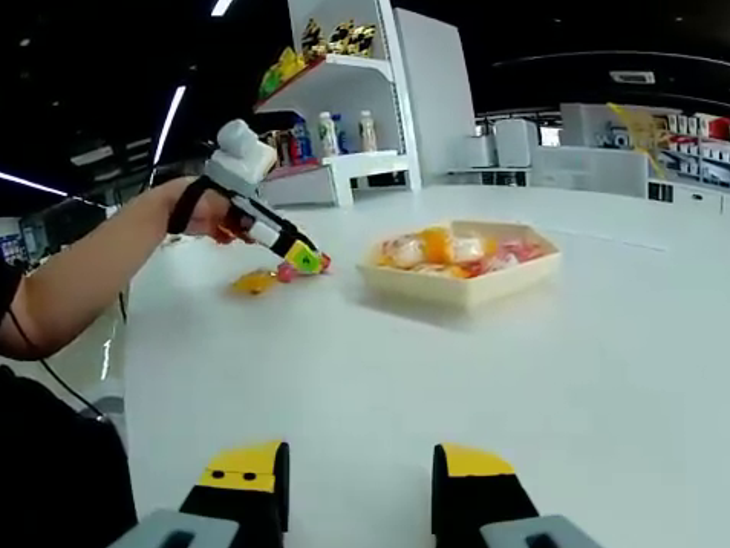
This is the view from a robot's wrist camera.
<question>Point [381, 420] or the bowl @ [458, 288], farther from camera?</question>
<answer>the bowl @ [458, 288]</answer>
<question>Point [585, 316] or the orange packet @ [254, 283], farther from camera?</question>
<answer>the orange packet @ [254, 283]</answer>
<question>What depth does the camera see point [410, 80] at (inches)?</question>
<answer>97.5 inches</answer>
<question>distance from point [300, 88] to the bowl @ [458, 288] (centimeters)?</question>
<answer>123.8 centimeters</answer>
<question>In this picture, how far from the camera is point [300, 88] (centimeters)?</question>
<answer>114.8 centimeters</answer>
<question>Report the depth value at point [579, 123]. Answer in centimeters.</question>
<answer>485.8 centimeters</answer>
